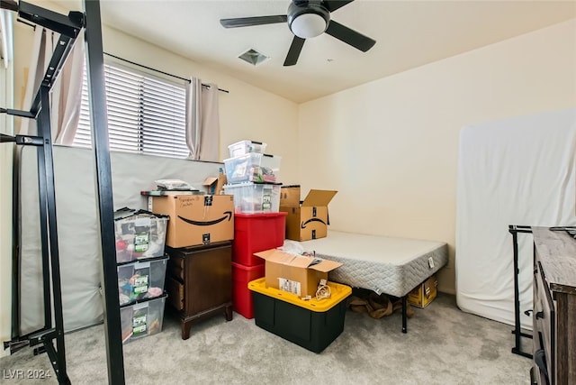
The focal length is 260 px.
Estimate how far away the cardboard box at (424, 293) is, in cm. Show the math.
Edge pixels: (408, 302), (437, 280)
Physical size ≈ 36.2 cm
Size in pixels = √((437 - 408)² + (302 - 280)²) = 36 px
Distance from the camera = focal length × physical size / size in pixels = 260 × 36.2 / 36 = 261.4 cm
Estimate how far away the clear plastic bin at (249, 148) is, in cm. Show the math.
Edge pixels: (228, 150), (266, 145)
Physical size ≈ 37.7 cm
Size in pixels = √((266 - 228)² + (150 - 145)²) = 38 px
Distance from the camera = focal length × physical size / size in pixels = 260 × 37.7 / 38 = 257.9 cm
